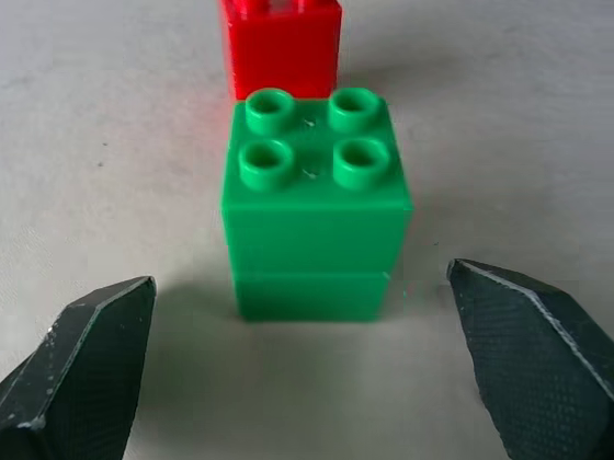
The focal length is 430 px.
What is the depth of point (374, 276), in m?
0.085
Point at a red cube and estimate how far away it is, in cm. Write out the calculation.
Position in the image: (283, 45)
Endpoints: (226, 50), (338, 50)
Size in pixels = 338 - 226 = 112 px
Physical size ~ 3.1 cm
Depth = focal length * physical size / size in pixels = 430 * 3.1 / 112 = 11.9 cm
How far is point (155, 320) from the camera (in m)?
0.099
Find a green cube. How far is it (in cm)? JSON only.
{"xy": [314, 218], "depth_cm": 7.3}
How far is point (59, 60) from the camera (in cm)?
16.7
